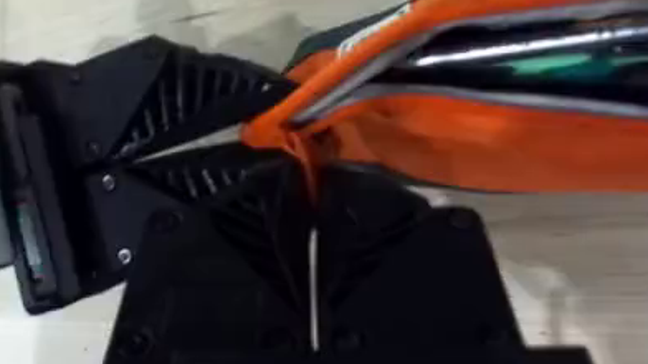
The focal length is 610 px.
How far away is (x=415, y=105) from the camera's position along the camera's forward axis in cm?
21.5

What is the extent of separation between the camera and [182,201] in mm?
235

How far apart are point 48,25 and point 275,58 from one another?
0.170m

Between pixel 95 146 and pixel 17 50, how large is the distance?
0.707 ft

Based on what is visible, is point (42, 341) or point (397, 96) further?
point (42, 341)

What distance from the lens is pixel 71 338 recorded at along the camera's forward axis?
435 millimetres

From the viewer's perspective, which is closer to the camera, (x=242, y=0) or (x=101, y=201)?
(x=101, y=201)

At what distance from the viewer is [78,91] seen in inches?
9.32

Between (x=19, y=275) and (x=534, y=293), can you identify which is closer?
(x=19, y=275)

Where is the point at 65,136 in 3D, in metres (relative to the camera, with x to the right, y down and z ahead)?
(-0.103, -0.018, 0.238)

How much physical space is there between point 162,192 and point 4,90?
0.074m

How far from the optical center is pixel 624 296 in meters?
0.278

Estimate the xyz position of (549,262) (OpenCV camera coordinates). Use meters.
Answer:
(0.105, 0.037, 0.288)

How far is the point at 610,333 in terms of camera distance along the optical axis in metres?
0.284

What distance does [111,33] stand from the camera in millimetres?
365

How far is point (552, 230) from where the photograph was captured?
0.934ft

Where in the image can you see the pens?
(599, 42)

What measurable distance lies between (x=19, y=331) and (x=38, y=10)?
0.786 ft
